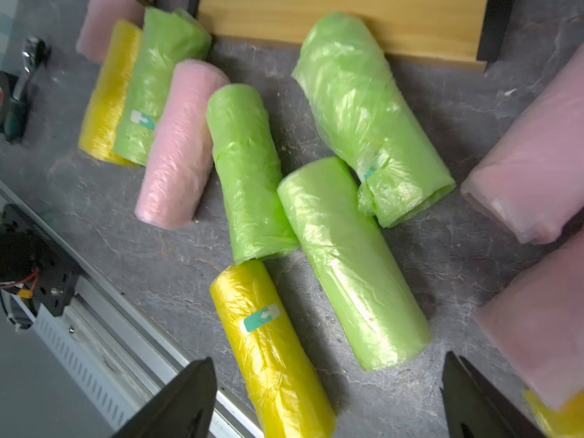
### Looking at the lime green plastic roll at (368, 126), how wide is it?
approximately 6.0 centimeters

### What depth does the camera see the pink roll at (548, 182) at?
approximately 14.3 centimeters

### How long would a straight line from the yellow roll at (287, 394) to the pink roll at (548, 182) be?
approximately 20.0 centimeters

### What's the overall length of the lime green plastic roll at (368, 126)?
approximately 14.4 centimeters

